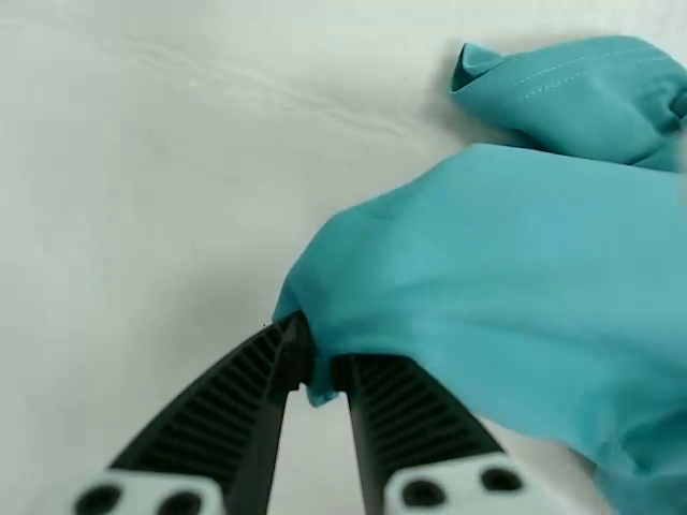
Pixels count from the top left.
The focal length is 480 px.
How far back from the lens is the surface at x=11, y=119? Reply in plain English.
Along the camera's viewing axis, the surface at x=11, y=119 is 262 millimeters out.
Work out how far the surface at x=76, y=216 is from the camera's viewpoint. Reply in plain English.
The camera depth at the surface at x=76, y=216 is 256 millimeters.
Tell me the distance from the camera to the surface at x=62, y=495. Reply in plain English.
By my estimate, the surface at x=62, y=495 is 71 millimeters from the camera.
